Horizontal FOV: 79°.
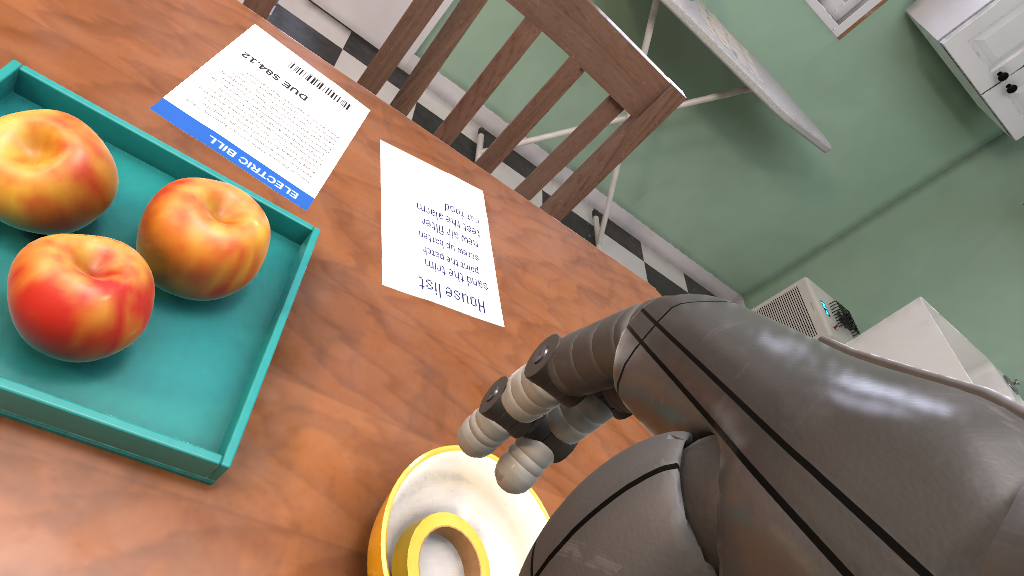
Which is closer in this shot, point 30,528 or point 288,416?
point 30,528

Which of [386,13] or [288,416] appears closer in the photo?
[288,416]

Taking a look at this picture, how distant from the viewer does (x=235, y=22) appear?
2.043 ft

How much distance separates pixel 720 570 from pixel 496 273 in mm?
611

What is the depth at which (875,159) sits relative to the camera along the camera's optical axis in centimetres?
258.0

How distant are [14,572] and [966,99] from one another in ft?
9.83

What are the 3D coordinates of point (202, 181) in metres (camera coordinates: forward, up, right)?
(0.390, 0.066, -0.193)

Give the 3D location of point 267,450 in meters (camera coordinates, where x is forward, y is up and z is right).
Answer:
(0.401, -0.104, -0.157)

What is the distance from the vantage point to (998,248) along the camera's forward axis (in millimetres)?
2283

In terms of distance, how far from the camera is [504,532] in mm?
457

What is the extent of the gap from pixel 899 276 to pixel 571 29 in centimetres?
221.7

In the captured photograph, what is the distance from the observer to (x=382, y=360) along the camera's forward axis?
0.51m

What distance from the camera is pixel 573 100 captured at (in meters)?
2.43

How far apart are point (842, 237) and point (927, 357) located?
1316 millimetres

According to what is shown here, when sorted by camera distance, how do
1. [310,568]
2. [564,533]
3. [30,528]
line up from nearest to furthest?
[564,533] < [30,528] < [310,568]

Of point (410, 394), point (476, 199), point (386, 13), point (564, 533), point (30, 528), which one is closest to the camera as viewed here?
point (564, 533)

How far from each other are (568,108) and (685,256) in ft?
3.17

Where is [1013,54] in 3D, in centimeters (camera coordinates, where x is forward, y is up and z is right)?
(199.3, 74.5, 160.1)

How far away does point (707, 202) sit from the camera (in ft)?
9.04

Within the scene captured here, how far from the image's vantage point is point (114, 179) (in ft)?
1.21

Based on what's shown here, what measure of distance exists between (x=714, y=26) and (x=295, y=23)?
1351 millimetres

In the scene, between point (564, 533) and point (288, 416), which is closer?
point (564, 533)

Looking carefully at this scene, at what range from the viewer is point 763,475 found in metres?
0.06
